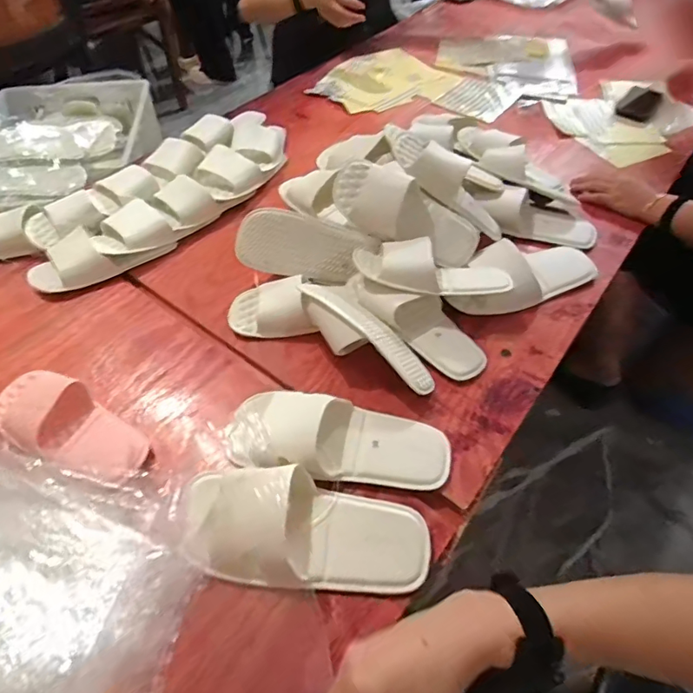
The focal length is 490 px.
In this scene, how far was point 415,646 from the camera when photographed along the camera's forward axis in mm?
354

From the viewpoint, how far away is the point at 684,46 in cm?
113.3

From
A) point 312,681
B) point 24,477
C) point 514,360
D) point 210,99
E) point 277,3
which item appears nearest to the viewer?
point 312,681

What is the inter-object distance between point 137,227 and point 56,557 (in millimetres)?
494

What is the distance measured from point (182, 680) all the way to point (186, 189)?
2.260 feet

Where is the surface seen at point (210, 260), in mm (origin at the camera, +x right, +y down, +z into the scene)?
(-229, -144, 821)

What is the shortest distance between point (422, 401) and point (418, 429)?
5.2cm

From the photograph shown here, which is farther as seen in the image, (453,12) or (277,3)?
(453,12)

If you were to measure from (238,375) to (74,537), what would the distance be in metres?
0.264

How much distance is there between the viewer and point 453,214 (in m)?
0.739

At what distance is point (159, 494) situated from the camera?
22.26 inches

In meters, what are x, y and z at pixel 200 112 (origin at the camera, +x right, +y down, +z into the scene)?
(-0.591, -0.945, 1.953)

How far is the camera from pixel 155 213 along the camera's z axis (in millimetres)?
790

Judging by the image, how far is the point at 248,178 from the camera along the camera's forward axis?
87.3 centimetres

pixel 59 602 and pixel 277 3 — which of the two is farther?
pixel 277 3

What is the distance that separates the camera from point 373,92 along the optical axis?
3.712 feet

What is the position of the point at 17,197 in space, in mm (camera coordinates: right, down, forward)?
(-794, -360, 1167)

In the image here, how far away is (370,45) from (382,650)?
4.849 ft

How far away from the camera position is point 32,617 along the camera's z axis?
0.491m

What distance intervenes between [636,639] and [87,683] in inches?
18.35

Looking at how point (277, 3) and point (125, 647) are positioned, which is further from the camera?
point (277, 3)

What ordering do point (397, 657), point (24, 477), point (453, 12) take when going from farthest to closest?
1. point (453, 12)
2. point (24, 477)
3. point (397, 657)

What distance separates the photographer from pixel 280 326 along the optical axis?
2.302ft
